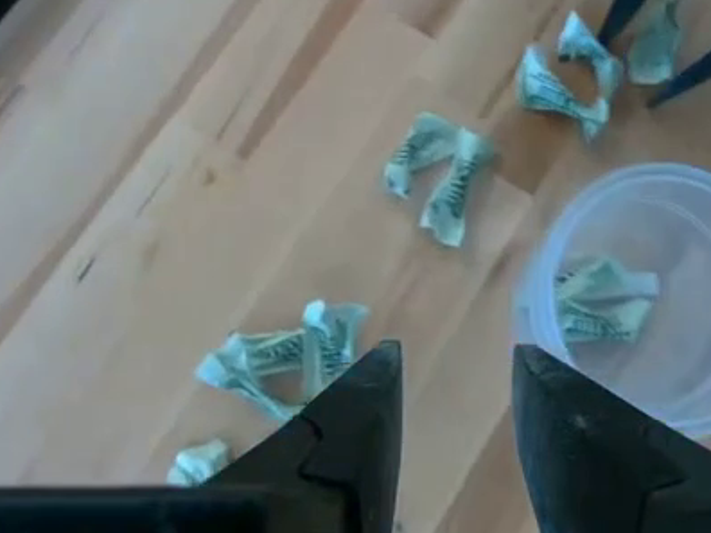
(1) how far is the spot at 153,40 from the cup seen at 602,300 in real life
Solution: 267 mm
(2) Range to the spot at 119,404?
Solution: 285 mm
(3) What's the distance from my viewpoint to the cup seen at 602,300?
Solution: 289 mm
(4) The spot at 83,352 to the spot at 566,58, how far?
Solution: 294 mm
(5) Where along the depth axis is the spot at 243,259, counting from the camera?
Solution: 296 mm
